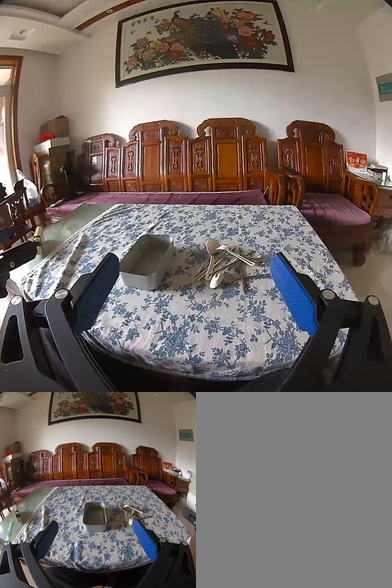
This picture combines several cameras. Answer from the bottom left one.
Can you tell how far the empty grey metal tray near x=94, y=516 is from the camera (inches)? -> ~21.8 inches
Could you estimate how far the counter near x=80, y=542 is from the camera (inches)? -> ~14.8 inches
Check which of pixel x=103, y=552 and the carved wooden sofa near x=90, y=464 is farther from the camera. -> the carved wooden sofa near x=90, y=464
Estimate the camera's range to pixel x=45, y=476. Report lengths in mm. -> ~1615 millimeters
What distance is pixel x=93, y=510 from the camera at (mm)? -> ~610 millimeters
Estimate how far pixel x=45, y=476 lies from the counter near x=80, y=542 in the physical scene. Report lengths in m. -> ~1.645 meters
